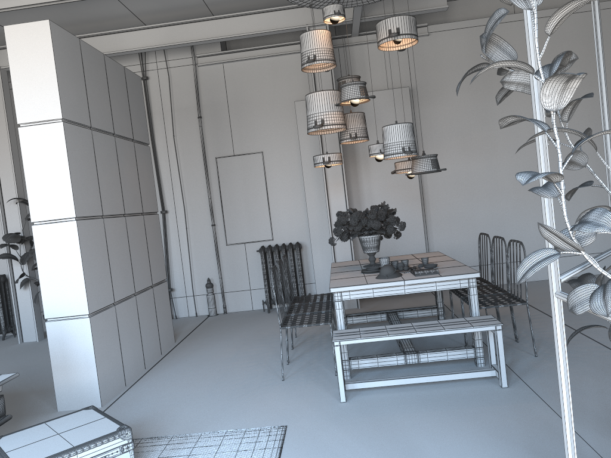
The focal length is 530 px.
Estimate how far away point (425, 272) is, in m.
4.566
